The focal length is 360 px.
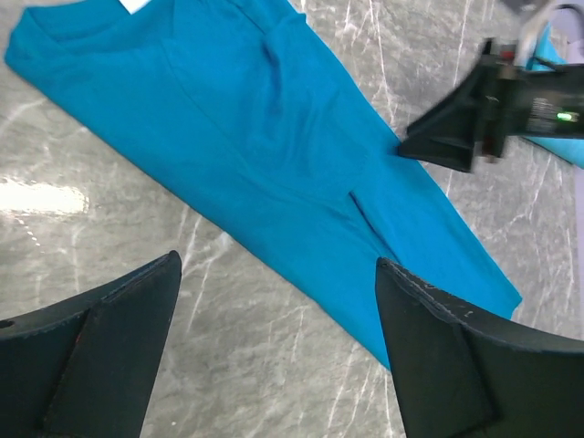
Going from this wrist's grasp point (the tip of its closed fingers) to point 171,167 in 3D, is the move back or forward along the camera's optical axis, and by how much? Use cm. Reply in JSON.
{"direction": "forward", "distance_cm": 13.2}

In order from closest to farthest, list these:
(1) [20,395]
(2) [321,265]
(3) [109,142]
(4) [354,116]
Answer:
(1) [20,395], (3) [109,142], (2) [321,265], (4) [354,116]

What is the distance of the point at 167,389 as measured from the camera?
272mm

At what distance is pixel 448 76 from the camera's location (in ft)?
1.607

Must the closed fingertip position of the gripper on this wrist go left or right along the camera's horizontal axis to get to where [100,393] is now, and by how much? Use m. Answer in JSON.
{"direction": "left", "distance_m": 0.042}

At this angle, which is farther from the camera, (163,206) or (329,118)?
(329,118)

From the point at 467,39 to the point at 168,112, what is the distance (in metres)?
0.469

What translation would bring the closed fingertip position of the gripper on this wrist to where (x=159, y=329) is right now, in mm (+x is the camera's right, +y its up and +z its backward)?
(-41, -21, 22)

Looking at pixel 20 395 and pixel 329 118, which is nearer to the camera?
pixel 20 395

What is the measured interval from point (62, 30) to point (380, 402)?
44.0 centimetres

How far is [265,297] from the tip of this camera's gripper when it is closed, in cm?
17.9

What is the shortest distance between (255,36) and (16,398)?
0.333 metres

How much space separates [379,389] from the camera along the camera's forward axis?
1.263 ft

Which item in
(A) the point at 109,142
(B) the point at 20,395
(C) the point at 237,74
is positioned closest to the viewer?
(B) the point at 20,395

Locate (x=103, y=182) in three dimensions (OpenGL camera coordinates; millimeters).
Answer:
(-136, 28, -258)

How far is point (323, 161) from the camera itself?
36.1 cm

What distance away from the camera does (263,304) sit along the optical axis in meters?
0.319

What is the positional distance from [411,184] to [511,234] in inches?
9.46

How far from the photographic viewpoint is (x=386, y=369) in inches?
15.43

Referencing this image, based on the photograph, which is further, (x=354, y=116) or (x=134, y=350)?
(x=354, y=116)

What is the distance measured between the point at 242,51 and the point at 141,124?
116 millimetres

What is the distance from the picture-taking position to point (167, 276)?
0.441 ft

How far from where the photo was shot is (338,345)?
0.359 m

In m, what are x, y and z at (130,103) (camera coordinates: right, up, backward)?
(-0.121, 0.089, -0.267)

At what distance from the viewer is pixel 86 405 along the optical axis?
0.083m

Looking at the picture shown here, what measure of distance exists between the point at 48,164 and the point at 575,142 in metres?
0.780

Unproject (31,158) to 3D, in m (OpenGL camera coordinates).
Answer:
(-0.173, 0.042, -0.236)
